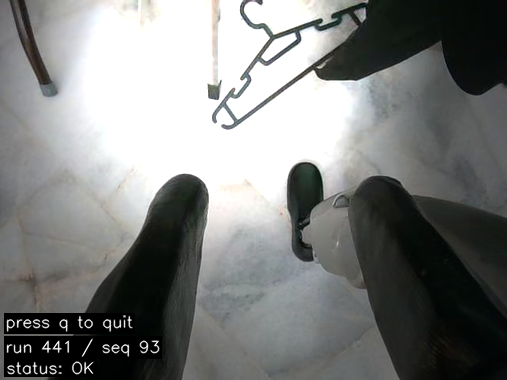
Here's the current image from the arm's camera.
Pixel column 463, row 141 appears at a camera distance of 61.9 centimeters.
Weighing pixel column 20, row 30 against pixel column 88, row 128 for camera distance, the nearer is pixel column 20, row 30.
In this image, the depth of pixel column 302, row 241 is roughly 61.3 centimeters.
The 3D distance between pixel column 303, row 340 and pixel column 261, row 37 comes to 60.1 centimeters.
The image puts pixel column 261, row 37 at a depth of 60.1 centimeters.
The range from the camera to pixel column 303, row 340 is 64.6 centimeters.
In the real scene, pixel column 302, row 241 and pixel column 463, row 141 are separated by 37.1 centimeters, point to point.
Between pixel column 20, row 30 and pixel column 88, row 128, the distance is 18.2 centimeters.
